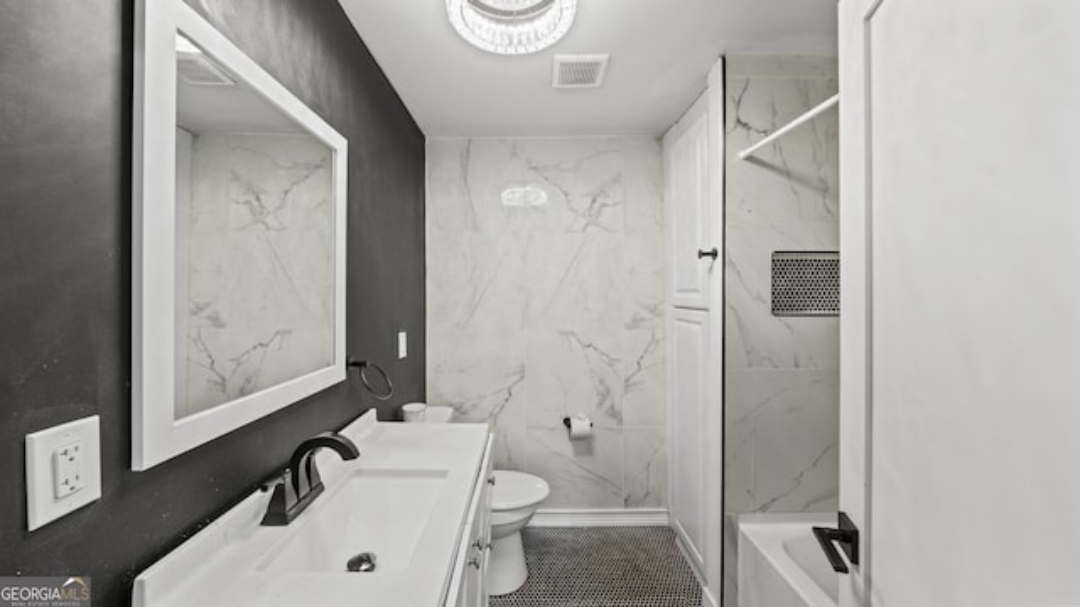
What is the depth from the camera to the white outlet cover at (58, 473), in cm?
63.0
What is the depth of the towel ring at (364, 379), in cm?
172.9
